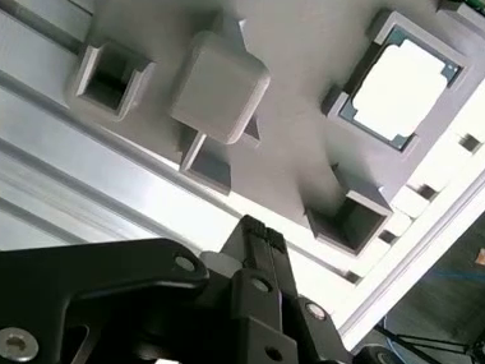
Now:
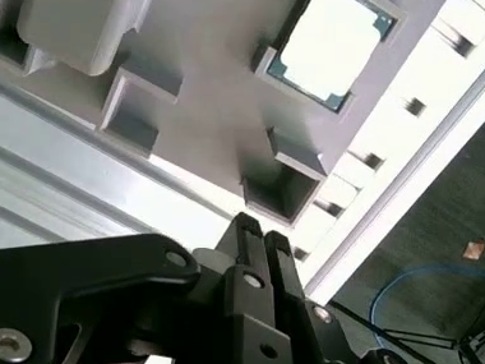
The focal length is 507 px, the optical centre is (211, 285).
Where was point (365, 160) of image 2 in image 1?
[419, 191]
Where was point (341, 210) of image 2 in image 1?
[395, 237]
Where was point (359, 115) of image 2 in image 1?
[420, 153]
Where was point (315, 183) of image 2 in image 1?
[382, 217]
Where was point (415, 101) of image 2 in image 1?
[469, 137]
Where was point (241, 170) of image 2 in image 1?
[305, 201]
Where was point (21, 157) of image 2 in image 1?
[96, 189]
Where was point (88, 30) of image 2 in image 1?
[231, 107]
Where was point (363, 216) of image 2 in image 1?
[416, 244]
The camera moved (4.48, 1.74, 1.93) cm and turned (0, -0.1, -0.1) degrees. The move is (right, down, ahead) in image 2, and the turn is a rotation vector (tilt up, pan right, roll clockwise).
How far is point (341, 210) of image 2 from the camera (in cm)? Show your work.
In image 1: (395, 237)
Lens distortion: small
With the camera's turn undone = (395, 237) rotated by (0, 0.1, 0.1) degrees = (396, 237)
Parallax in x = 396 - 341 = 55 px
Pixels from centre = 396 - 211 = 185 px
Depth = (focal length × move right - pixels from centre × move ahead) / parallax = (507 × 4.48 - 185 × 1.93) / 55 = (2271.36 - 357.05) / 55 = 1914.31 / 55 = 34.8 cm
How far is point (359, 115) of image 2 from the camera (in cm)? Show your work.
In image 1: (420, 153)
Lens distortion: small
With the camera's turn undone = (420, 153) rotated by (0, 0.1, 0.1) degrees = (421, 153)
Parallax in x = 421 - 359 = 62 px
Pixels from centre = 421 - 211 = 210 px
Depth = (focal length × move right - pixels from centre × move ahead) / parallax = (507 × 4.48 - 210 × 1.93) / 62 = (2271.36 - 405.3) / 62 = 1866.06 / 62 = 30.1 cm
